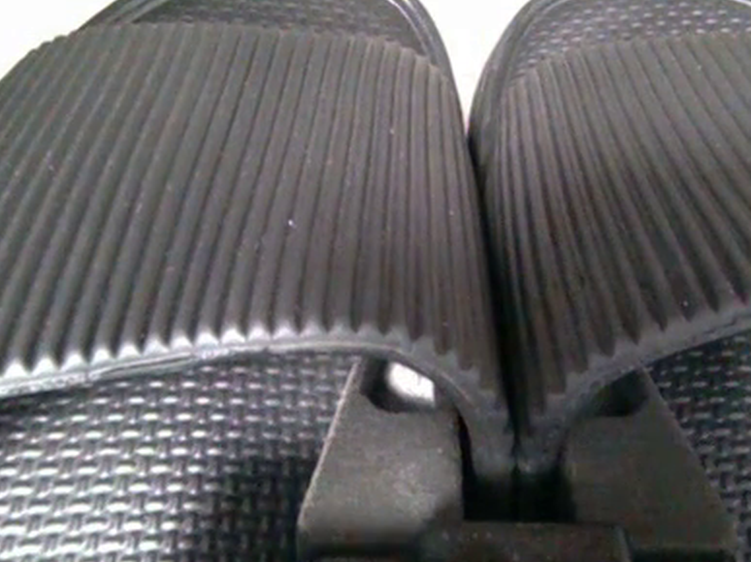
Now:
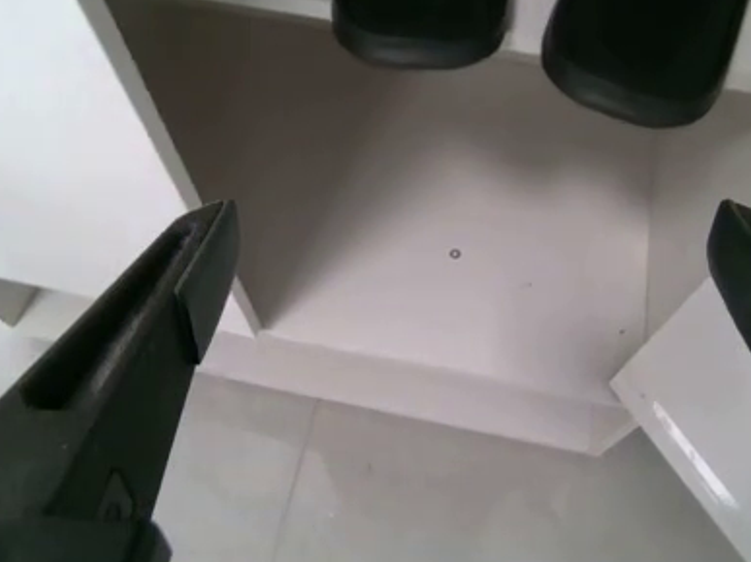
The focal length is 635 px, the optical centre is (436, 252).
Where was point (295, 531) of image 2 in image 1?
out of view
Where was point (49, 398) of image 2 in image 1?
on the gripper
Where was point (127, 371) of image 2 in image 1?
on the gripper
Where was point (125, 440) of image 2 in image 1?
on the gripper
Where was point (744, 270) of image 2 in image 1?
on the gripper
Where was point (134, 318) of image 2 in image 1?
on the gripper
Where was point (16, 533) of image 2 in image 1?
on the gripper
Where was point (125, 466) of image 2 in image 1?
on the gripper
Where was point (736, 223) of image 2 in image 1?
on the gripper
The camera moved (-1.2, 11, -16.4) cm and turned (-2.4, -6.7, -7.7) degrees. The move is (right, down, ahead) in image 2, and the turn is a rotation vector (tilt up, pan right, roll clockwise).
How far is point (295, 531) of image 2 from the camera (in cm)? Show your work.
In image 1: out of view, so can't triangulate
Depth by eye: about 47.6 cm
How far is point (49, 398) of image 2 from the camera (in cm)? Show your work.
In image 1: it moves with the camera, so can't triangulate
Depth by eye: about 7.6 cm
